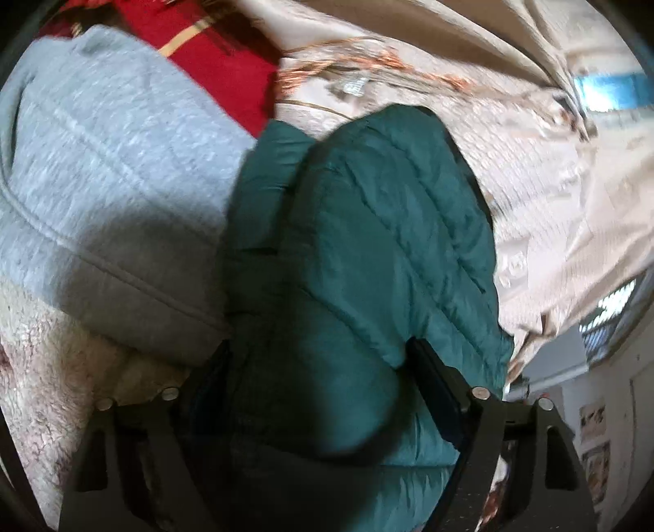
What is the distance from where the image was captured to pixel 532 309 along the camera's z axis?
0.381 metres

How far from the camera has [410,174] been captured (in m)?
0.097

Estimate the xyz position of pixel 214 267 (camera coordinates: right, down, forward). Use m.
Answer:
(-0.057, -0.003, 0.119)

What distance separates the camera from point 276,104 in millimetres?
152

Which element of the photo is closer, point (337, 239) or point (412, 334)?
point (337, 239)

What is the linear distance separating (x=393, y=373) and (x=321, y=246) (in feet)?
0.176

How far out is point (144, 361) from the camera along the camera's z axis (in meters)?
0.080

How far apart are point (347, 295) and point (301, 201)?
0.036 m

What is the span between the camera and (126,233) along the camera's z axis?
0.081 meters

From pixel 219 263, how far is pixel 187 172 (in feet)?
0.162

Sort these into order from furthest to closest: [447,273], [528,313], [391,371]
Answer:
[528,313]
[447,273]
[391,371]

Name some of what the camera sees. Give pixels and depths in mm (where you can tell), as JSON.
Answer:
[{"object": "dark green quilted jacket", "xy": [368, 246], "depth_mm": 84}, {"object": "grey sweatshirt", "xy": [102, 184]}, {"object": "red cloth", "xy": [221, 53]}]

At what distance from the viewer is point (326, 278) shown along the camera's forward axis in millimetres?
75

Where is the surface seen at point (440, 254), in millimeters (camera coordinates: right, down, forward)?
(52, -9, 108)

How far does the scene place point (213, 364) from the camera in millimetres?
85

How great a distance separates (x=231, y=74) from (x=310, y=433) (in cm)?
22.1

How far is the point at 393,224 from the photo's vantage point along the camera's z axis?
0.301 feet

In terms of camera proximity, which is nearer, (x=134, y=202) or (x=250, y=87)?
(x=134, y=202)
